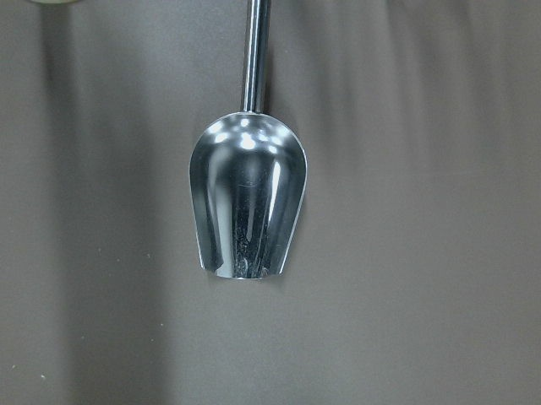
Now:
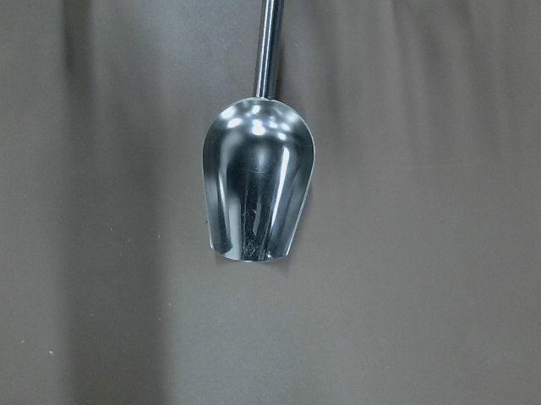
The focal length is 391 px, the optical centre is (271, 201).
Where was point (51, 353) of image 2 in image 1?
[42, 376]
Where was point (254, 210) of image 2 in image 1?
[246, 225]
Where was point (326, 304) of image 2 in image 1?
[323, 320]
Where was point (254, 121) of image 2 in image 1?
[243, 135]
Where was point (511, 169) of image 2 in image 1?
[514, 175]
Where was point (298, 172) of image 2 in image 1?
[290, 186]
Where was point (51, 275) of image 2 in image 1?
[39, 298]
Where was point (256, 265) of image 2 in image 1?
[249, 282]
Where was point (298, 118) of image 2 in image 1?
[289, 132]
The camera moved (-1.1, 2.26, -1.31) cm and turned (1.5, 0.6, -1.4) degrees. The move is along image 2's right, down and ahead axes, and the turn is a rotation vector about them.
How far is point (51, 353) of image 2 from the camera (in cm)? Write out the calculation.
In image 1: (42, 376)
Lens distortion: small
Without the rotation = (42, 376) rotated by (-1.5, -0.6, 1.4) degrees = (29, 384)
Shift in y = 384 − 353 = 31 px
Pixels from centre = 384 − 201 = 183 px
Depth = (focal length × move down − pixels from centre × move ahead) / shift = (391 × 2.26 − 183 × (-1.31)) / 31 = (883.66 − (-239.73)) / 31 = 1123.39 / 31 = 36.2 cm
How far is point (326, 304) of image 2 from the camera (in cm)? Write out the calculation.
In image 1: (323, 320)
Lens distortion: small
Without the rotation = (323, 320) rotated by (-1.5, -0.6, 1.4) degrees = (316, 332)
Shift in y = 332 − 304 = 28 px
Pixels from centre = 332 − 201 = 131 px
Depth = (focal length × move down − pixels from centre × move ahead) / shift = (391 × 2.26 − 131 × (-1.31)) / 28 = (883.66 − (-171.61)) / 28 = 1055.27 / 28 = 37.7 cm
